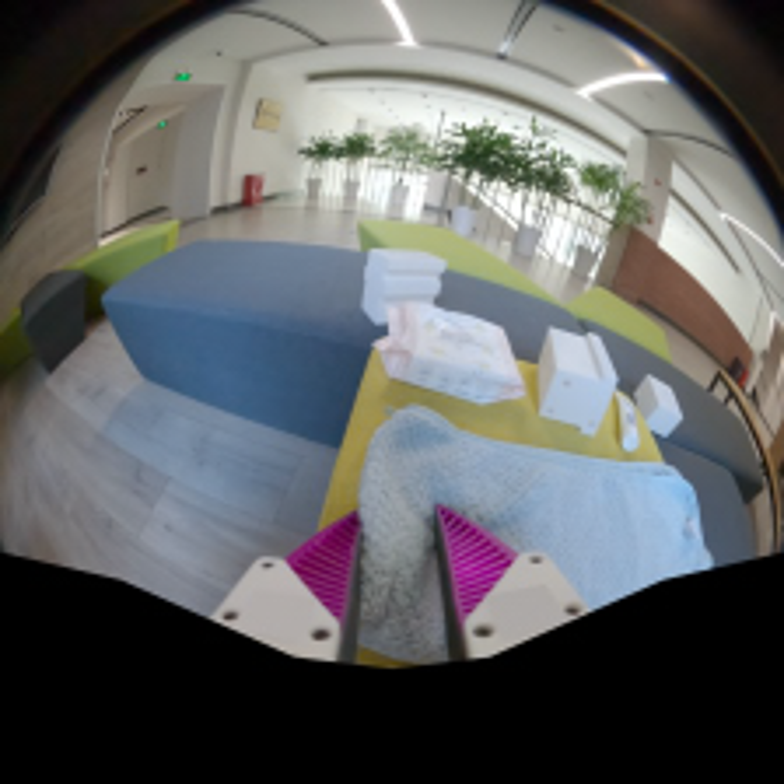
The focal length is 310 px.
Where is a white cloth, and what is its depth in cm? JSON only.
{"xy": [460, 355], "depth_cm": 29.9}
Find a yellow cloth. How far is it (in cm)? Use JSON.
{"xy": [512, 421], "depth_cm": 29.2}
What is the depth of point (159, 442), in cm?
64.0
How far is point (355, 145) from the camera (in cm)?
442.9
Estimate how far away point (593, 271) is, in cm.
378.4
